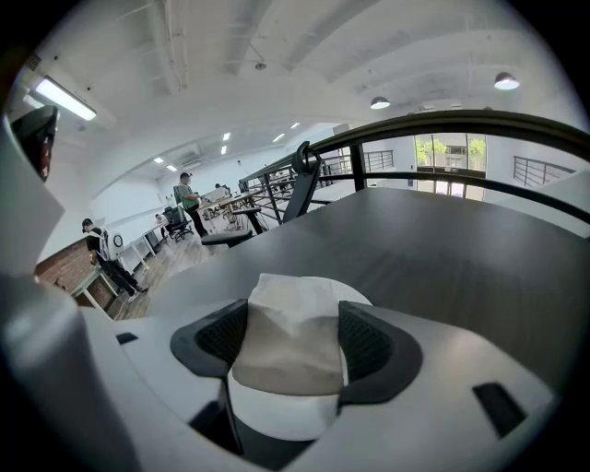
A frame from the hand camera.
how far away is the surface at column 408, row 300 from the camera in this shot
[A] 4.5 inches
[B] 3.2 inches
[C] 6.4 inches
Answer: A
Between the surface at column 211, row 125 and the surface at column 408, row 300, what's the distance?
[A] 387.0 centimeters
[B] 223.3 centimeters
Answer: A
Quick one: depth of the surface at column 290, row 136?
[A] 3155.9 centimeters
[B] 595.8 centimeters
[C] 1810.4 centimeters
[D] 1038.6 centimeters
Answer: B
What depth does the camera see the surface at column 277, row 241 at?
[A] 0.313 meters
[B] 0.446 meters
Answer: A
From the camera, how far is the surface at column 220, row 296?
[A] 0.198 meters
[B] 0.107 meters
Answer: A
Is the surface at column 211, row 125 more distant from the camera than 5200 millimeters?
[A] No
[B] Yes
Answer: A
